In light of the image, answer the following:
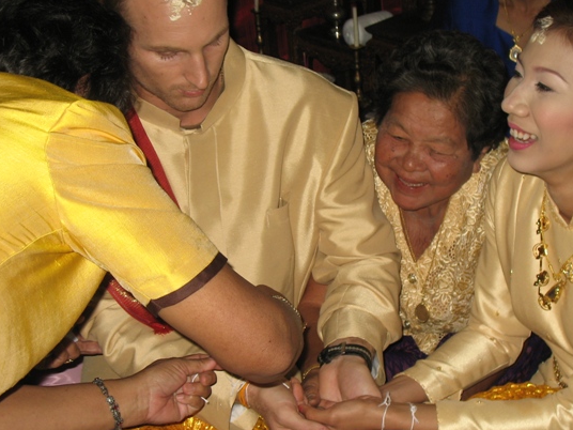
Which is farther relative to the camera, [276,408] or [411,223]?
[411,223]

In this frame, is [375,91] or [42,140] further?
[375,91]

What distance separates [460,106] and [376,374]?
0.82 meters

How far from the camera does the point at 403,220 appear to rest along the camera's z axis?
2788 millimetres

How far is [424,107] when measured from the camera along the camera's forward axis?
8.38 feet

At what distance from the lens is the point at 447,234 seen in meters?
2.70

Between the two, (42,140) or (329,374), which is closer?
(42,140)

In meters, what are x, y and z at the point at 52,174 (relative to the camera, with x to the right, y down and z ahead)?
(-0.39, -0.07, 1.49)

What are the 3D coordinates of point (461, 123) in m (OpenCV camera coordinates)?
(0.52, -0.27, 2.56)

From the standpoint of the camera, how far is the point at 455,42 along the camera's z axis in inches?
104

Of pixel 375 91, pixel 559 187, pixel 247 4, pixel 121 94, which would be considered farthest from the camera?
pixel 247 4

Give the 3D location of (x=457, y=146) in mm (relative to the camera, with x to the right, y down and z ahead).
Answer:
(509, -206, 2572)

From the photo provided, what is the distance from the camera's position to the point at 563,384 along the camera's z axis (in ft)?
7.72

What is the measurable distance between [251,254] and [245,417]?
0.47 metres

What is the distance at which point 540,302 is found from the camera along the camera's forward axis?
2334 millimetres

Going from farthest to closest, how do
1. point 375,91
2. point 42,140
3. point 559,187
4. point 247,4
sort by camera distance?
point 247,4 > point 375,91 > point 559,187 > point 42,140

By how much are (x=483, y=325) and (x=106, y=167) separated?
1.36m

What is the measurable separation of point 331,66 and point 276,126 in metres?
2.76

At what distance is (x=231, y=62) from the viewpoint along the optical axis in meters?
2.51

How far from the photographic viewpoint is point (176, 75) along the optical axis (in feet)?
7.40

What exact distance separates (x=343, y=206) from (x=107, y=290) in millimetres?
746

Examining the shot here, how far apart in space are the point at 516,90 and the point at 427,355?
39.7 inches

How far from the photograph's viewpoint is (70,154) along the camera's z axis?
1501mm
